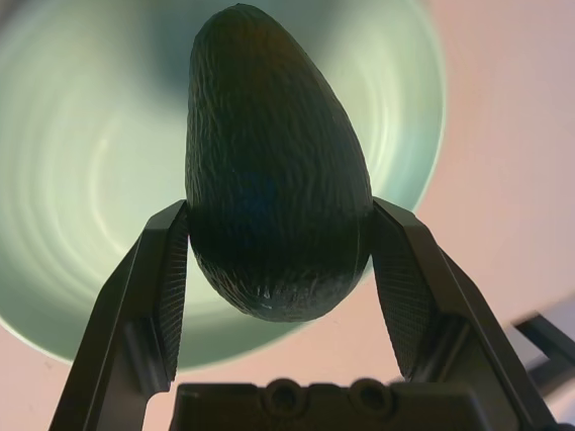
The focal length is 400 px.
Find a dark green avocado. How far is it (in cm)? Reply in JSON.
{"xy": [279, 197], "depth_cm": 9.7}
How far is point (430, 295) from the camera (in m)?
0.081
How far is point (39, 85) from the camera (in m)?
0.129
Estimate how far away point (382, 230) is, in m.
0.109
